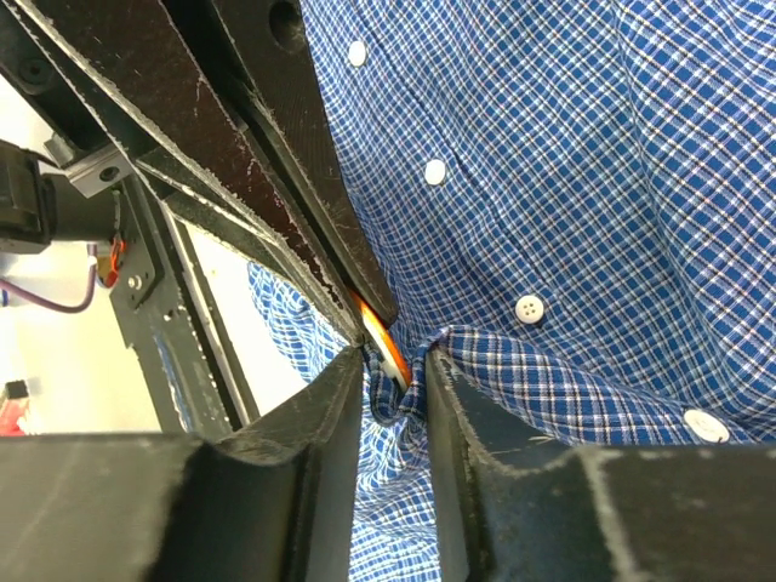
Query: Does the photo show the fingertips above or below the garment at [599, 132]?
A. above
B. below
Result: B. below
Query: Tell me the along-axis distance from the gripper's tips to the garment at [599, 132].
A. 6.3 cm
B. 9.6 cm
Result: B. 9.6 cm
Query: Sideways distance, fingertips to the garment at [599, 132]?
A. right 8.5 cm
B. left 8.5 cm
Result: A. right 8.5 cm
